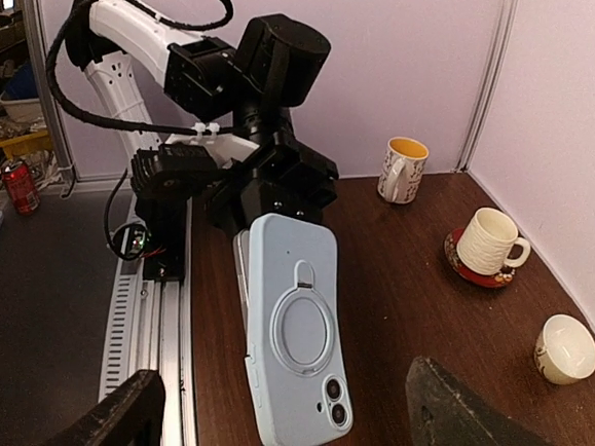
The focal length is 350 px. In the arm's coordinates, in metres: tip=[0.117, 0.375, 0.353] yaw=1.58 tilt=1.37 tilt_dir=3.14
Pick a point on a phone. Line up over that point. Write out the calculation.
Phone: pixel (294, 363)
Spot straight below the gripper: below the image
Gap right in the image ≈ 0.011 m
Gap up in the image ≈ 0.055 m
Image right, in the arm's axes = (cos(yaw), sin(yaw)) = (cos(1.58), sin(1.58)) = (-0.009, 1.000)
Image up, in the arm's axes = (-sin(yaw), cos(yaw)) = (-1.000, -0.009)
Move = gap right · image right + gap up · image up = 0.011 · (-0.009, 1.000) + 0.055 · (-1.000, -0.009) = (-0.055, 0.011) m
New position = tip + move = (0.117, 0.375) + (-0.055, 0.011) = (0.062, 0.386) m
Length of the move = √((-0.055)² + 0.011²) = 0.056 m
Lined up to begin with (within 0.02 m)? 0.056 ≥ 0.02, so no
